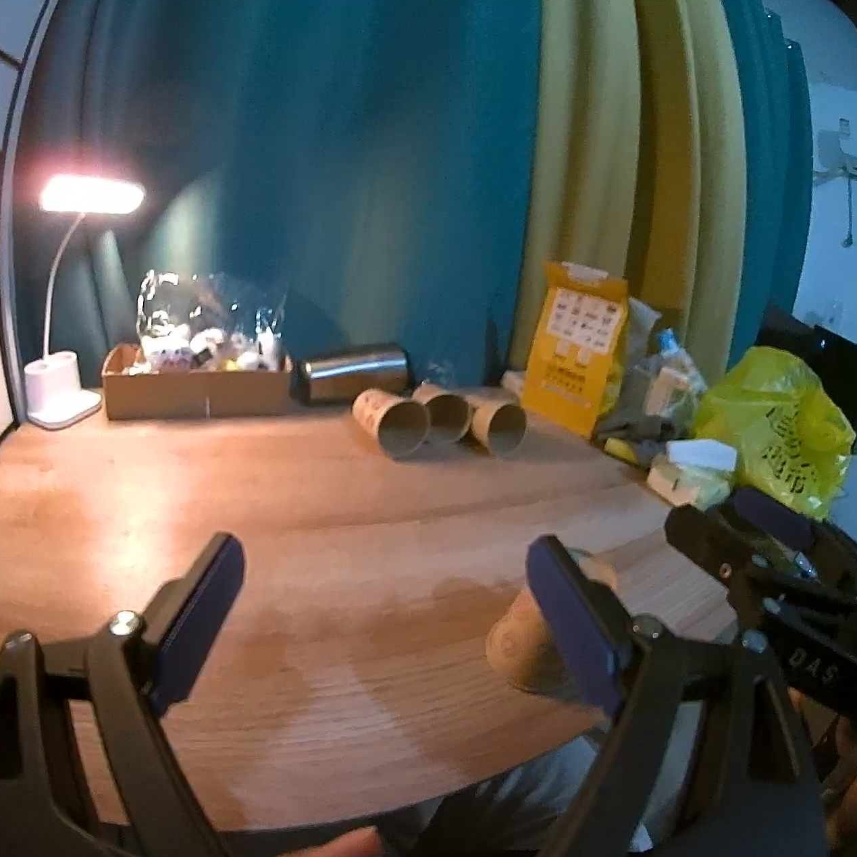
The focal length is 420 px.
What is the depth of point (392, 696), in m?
0.22
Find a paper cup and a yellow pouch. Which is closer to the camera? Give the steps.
Paper cup: at (397, 423), depth ≈ 52.7 cm
Yellow pouch: at (573, 365), depth ≈ 61.0 cm
Comparison: 52.7 < 61.0
Closer: paper cup
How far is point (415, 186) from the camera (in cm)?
57.1
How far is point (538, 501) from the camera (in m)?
0.45
